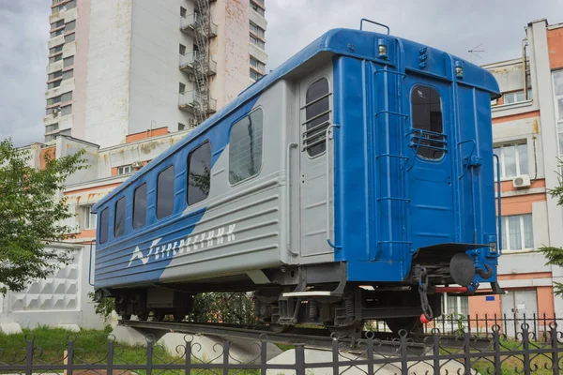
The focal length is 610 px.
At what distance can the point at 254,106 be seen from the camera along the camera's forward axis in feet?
25.7

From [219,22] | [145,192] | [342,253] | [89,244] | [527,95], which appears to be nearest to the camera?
[342,253]

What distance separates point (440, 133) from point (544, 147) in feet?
43.9

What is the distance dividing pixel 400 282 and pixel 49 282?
1234cm

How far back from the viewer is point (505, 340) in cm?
938

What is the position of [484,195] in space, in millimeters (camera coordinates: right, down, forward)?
(2452, 96, 7406)

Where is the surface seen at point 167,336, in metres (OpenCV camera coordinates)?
(-1.93, 2.51, 10.37)

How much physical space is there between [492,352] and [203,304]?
416 inches

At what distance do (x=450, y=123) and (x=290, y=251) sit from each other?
252 cm

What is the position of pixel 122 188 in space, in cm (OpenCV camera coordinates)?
(-353, 3, 1360)

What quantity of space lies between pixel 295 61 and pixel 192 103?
39982 millimetres

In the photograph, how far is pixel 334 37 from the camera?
6.66 metres

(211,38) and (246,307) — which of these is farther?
(211,38)

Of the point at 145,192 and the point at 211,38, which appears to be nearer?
the point at 145,192

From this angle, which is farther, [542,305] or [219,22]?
[219,22]

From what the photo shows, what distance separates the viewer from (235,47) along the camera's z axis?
48.7 m

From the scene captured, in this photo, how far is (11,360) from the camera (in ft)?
32.7

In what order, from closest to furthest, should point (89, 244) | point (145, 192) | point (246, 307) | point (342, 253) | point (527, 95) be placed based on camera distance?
point (342, 253), point (145, 192), point (246, 307), point (89, 244), point (527, 95)

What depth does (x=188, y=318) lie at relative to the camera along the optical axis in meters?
15.2

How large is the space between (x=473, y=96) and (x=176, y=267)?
16.5 feet

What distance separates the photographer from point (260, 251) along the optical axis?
23.5 feet

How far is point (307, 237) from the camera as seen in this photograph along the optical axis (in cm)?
675

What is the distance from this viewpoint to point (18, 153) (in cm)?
1141
